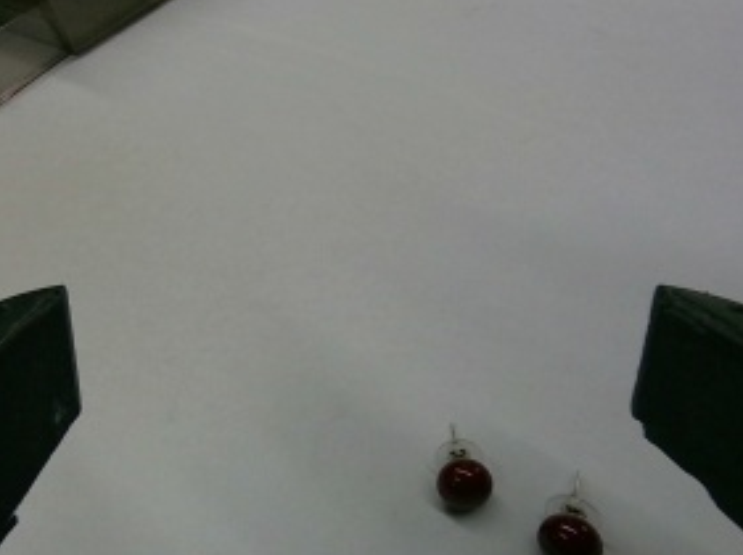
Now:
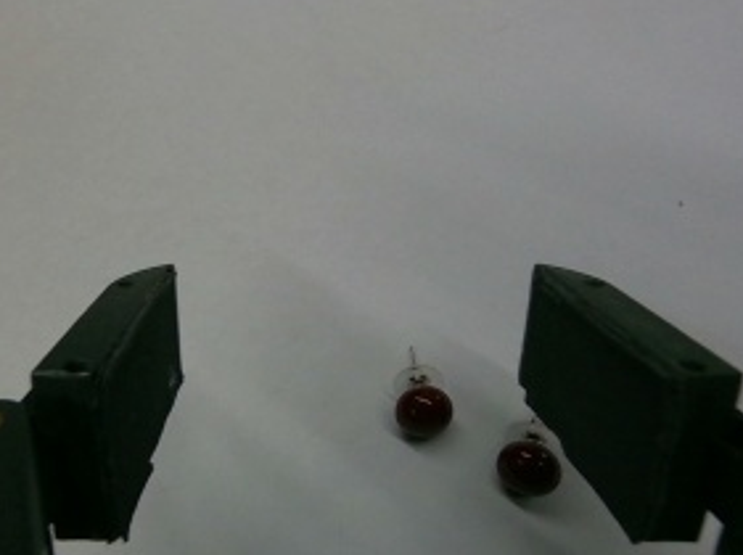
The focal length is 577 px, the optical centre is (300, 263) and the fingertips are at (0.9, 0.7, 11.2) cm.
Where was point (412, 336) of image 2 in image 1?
[453, 414]
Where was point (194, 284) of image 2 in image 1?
[245, 363]
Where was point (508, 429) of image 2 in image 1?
[547, 502]
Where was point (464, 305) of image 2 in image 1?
[502, 385]
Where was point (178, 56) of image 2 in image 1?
[236, 165]
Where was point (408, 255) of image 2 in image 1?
[448, 338]
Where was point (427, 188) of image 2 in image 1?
[465, 279]
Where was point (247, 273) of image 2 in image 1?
[297, 355]
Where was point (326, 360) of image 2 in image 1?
[370, 435]
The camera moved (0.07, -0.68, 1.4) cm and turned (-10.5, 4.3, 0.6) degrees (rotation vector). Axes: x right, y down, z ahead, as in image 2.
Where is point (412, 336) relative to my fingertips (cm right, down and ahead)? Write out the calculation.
In image 1: (453, 414)
Lens distortion: small
With the camera's turn undone = (453, 414) rotated by (10.5, -4.3, -0.6) degrees = (405, 302)
Parallax in y = 302 - 336 = -34 px
Pixels from centre = 302 - 263 = 39 px
Depth = (focal length × move down - pixels from centre × move ahead) / parallax = (577 × (-0.68) - 39 × 1.4) / (-34) = (-392.36 - 54.6) / (-34) = -446.96 / (-34) = 13.1 cm
Right of the camera = (x - centre x) × depth / focal length = (412 - 300) × 13.1 / 577 = 2.5 cm
Down from the camera = (y - centre y) × depth / focal length = (336 - 263) × 13.1 / 577 = 1.7 cm
From the fingertips = (right, down, depth) - fingertips = (2.5, 1.7, 13.1) - (0.9, 0.7, 11.2) = (1.6, 1.0, 1.9) cm
Between the fingers? maybe
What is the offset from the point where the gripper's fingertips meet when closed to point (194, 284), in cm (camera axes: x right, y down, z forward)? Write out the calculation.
In image 1: (245, 363)
Lens distortion: small
With the camera's turn undone = (245, 363) rotated by (10.5, -4.3, -0.6) degrees = (202, 257)
Parallax in y = 257 - 284 = -27 px
Pixels from centre = 257 - 263 = -6 px
Depth = (focal length × move down - pixels from centre × move ahead) / parallax = (577 × (-0.68) - (-6) × 1.4) / (-27) = (-392.36 - (-8.4)) / (-27) = -383.96 / (-27) = 14.2 cm
Right of the camera = (x - centre x) × depth / focal length = (194 - 300) × 14.2 / 577 = -2.6 cm
Down from the camera = (y - centre y) × depth / focal length = (284 - 263) × 14.2 / 577 = 0.5 cm
From the fingertips = (right, down, depth) - fingertips = (-2.6, 0.5, 14.2) - (0.9, 0.7, 11.2) = (-3.5, -0.2, 3.0) cm
Between the fingers? no
